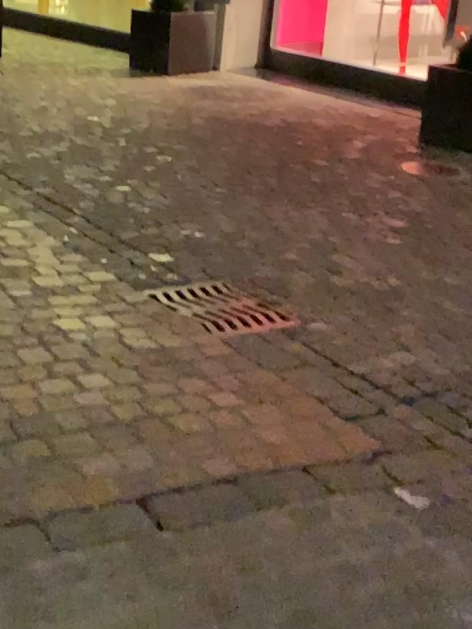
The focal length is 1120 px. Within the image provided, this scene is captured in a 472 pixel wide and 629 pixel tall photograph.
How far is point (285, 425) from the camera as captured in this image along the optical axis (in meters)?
3.18

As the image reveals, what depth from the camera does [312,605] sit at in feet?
7.71

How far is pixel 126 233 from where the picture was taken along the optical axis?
4.84 metres

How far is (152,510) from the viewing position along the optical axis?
104 inches

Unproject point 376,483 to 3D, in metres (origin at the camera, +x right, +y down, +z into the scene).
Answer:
(0.35, 0.42, 2.90)

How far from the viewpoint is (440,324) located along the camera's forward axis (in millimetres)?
4119

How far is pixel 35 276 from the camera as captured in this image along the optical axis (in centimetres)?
416

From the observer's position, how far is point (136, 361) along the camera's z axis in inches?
138

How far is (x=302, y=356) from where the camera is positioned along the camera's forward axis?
371 cm

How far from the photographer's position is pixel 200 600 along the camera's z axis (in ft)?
7.63
